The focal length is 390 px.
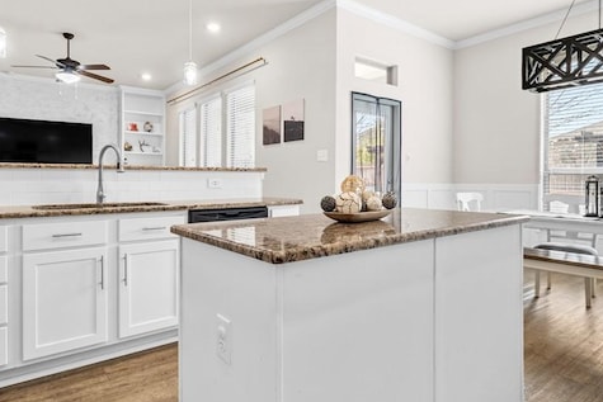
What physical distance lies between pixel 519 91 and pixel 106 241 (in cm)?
482

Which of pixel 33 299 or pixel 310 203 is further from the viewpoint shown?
pixel 310 203

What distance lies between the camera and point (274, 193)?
4856 mm

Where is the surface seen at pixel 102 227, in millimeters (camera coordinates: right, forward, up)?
(-1167, 2247, -155)

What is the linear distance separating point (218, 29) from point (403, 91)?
239 centimetres

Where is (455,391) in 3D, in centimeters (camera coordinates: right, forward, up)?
(55, 147, -69)

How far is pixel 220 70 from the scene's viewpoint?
5936 millimetres

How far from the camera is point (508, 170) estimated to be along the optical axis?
16.5 ft

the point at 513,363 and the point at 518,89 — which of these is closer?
the point at 513,363

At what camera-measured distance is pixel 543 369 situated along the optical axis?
2287 millimetres

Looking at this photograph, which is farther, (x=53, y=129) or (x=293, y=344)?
(x=53, y=129)

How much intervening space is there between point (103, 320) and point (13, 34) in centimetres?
452

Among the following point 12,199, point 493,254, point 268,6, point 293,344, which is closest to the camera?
point 293,344

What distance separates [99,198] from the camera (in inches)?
105

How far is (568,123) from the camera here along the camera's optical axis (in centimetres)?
458

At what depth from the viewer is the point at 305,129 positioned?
437 centimetres

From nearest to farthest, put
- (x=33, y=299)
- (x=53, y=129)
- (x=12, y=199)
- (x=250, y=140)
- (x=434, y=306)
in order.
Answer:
(x=434, y=306) → (x=33, y=299) → (x=12, y=199) → (x=250, y=140) → (x=53, y=129)

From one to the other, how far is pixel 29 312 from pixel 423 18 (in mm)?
4699

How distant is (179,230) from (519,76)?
4.81m

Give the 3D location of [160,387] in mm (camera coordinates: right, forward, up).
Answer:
(-737, 2045, -971)

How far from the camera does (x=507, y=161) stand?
5.04m

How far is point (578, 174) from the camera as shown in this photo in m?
4.55

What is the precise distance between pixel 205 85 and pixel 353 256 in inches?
229
